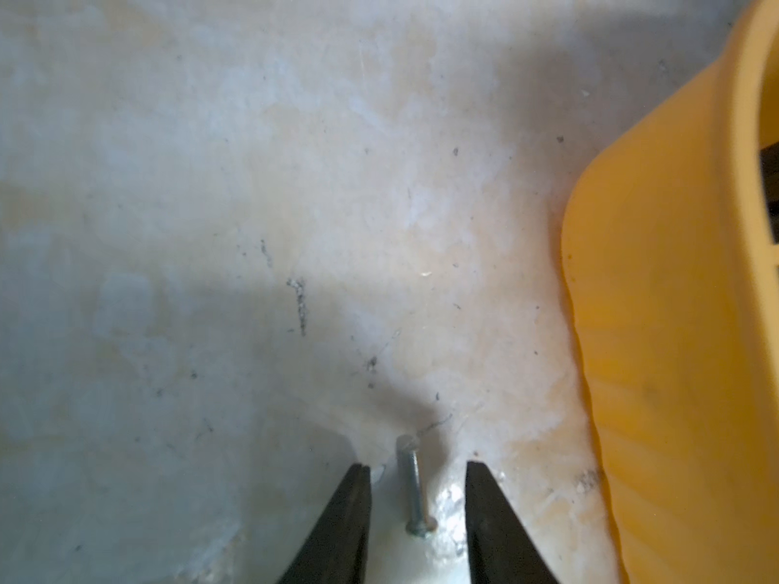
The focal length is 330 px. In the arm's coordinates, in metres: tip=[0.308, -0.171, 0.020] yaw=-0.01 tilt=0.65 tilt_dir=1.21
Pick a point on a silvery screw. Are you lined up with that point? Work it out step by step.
Silvery screw: at (415, 488)
Where the gripper would land if lowered straight down: (423, 467)
Offset right in the picture ~ -0.003 m
Offset up in the picture ~ -0.005 m
Picture right, in the arm's axes = (cos(yaw), sin(yaw)) = (cos(-0.01), sin(-0.01)) = (1.000, -0.010)
Picture up, in the arm's axes = (-sin(yaw), cos(yaw)) = (0.010, 1.000)
Move = offset right * picture right + offset up * picture up = -0.003 * (1.000, -0.010) + (-0.005) * (0.010, 1.000) = (-0.003, -0.005) m
Goal = tip + move = (0.308, -0.171) + (-0.003, -0.005) = (0.305, -0.176) m
Length of the move = sqrt((-0.003)**2 + (-0.005)**2) = 0.006 m
Lined up (within 0.02 m)? 0.006 < 0.02, so yes
